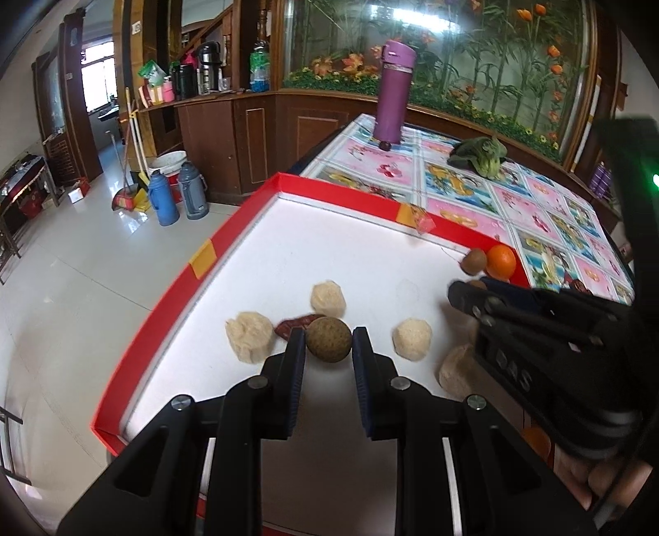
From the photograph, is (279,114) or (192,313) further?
(279,114)

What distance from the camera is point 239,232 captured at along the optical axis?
19.8 centimetres

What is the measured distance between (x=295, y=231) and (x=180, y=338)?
0.434ft

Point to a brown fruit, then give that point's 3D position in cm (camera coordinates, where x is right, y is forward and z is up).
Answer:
(328, 339), at (0.1, 11.2, -3.1)

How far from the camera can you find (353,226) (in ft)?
0.775

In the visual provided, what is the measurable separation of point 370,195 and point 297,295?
0.121m

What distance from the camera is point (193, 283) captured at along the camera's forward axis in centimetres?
15.4

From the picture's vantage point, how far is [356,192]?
0.232m

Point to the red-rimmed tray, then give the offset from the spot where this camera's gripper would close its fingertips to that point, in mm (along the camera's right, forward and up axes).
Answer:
[198, 264], offset (-86, 25, 40)

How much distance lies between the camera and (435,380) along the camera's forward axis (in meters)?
0.139

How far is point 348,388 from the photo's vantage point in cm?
13.3

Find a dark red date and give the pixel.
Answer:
(297, 320)

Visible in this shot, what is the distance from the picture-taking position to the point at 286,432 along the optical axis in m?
0.063

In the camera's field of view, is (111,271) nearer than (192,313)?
No

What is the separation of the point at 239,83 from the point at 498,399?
5.303 feet

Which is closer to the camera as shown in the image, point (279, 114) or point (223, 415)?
point (223, 415)

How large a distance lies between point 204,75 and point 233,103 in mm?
444

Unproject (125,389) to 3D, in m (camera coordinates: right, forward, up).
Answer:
(-0.114, 0.097, -0.067)

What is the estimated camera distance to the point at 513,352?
0.230 ft

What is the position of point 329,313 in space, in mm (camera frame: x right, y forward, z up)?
(2, 154, -26)
